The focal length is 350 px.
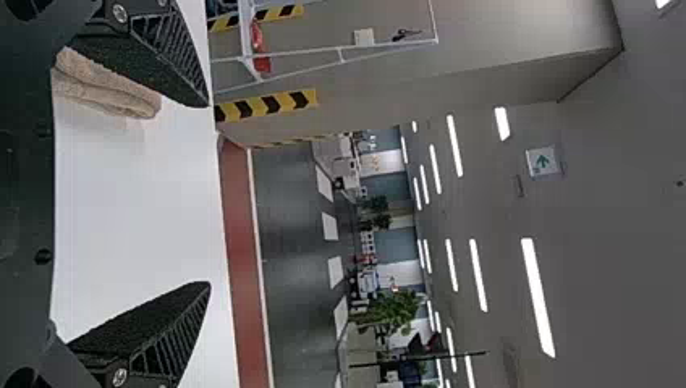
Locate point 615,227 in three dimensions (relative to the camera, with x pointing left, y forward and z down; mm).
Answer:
(-1866, 2429, 242)

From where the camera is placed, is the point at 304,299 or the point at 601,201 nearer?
the point at 601,201

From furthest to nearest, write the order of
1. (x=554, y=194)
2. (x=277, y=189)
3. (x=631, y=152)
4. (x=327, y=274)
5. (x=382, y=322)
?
1. (x=382, y=322)
2. (x=327, y=274)
3. (x=277, y=189)
4. (x=554, y=194)
5. (x=631, y=152)

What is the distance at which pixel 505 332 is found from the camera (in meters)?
5.256

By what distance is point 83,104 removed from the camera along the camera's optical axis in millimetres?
369

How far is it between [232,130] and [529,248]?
10.836 ft

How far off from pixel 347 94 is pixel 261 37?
0.630m

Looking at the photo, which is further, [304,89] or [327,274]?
[327,274]

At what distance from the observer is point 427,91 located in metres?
2.403

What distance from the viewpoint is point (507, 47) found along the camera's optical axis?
2.176m

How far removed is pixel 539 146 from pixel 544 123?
24.9 cm

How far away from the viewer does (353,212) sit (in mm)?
9936

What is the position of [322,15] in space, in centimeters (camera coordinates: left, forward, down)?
(17.1, 235.5, -119.5)

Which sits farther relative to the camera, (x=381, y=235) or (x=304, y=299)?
(x=381, y=235)

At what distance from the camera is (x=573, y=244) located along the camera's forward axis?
301.5cm

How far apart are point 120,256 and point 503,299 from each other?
219.12 inches

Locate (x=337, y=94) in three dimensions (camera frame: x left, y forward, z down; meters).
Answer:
(0.071, 2.287, -0.638)

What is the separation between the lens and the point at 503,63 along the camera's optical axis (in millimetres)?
2165

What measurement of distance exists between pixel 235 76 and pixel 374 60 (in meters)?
0.927

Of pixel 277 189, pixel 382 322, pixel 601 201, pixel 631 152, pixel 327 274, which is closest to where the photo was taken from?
pixel 631 152

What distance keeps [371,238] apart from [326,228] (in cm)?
295.9

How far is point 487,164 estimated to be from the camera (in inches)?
195.67

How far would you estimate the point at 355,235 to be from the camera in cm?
992.1
